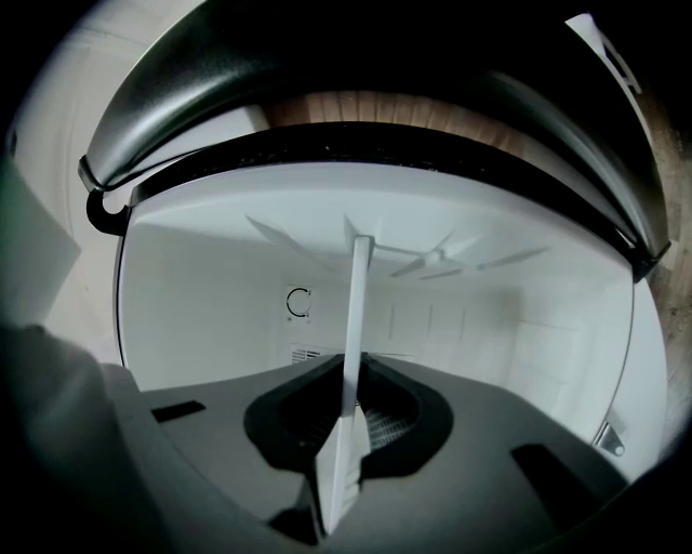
**Question:** Tell me the distance between the camera and the shelf at 353,325.
**Answer:** 0.084 m

**Question:** At what distance from the camera does the point at 249,212 appear?
**Answer:** 0.066 m

**Question:** Based on this photo, what's the distance between the shelf at 353,325 and the point at 260,224?
**Answer:** 0.071 m

**Question:** Give me the depth of the point at 229,355.
**Answer:** 0.242 m

**Question:** Between the point at 229,355 and the point at 320,242, what's the distance?
**Answer:** 0.298 m

**Question:** Does the camera see the point at 464,215 from a shorter distance than the point at 320,242? Yes or no?
**Answer:** Yes

**Question:** Let me know the depth of the point at 260,224.
**Answer:** 0.076 m

**Question:** Measure the point at 406,351 to the point at 455,303, straight line.
**Answer:** 0.108 m

